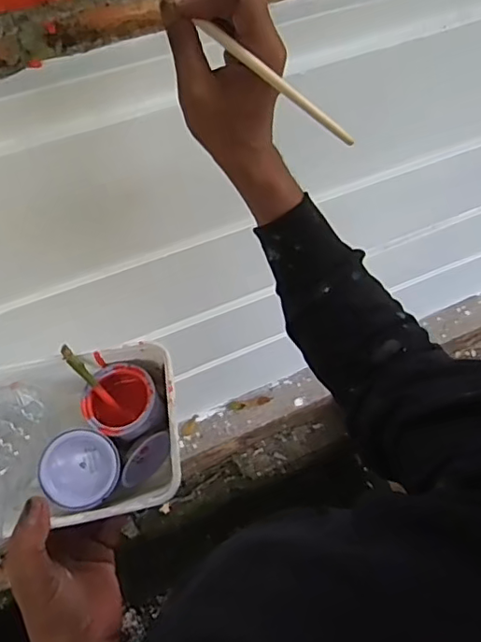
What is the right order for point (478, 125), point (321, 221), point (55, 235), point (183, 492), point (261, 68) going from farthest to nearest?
point (183, 492)
point (478, 125)
point (55, 235)
point (321, 221)
point (261, 68)

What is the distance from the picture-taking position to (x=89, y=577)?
451 mm

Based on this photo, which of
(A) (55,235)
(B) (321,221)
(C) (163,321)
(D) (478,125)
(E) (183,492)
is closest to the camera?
(B) (321,221)

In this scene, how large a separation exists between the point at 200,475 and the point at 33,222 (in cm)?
121.8

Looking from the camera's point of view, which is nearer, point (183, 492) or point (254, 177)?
point (254, 177)

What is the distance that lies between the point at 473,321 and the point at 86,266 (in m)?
1.445

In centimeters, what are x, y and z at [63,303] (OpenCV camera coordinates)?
(-27.9, -2.8, 88.1)

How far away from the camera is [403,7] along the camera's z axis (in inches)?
25.96

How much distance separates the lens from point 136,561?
67.83 inches

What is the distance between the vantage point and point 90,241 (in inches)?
32.27

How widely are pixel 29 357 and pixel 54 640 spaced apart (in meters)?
0.561

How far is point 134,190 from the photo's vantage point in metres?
0.750

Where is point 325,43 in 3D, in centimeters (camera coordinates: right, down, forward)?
(10.6, -34.6, 67.6)

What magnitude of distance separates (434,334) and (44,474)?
1.610 m

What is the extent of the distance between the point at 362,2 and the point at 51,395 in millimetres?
562

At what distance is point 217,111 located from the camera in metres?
0.392

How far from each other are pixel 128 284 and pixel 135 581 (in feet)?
3.849

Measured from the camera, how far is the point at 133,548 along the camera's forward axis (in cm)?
174.0

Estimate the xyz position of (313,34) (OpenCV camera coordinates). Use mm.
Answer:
(90, -356, 673)

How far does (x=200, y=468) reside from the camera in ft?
5.855

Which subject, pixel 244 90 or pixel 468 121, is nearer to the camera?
pixel 244 90

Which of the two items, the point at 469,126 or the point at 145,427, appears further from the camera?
the point at 469,126

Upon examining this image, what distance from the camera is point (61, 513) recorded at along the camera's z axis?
15.60 inches
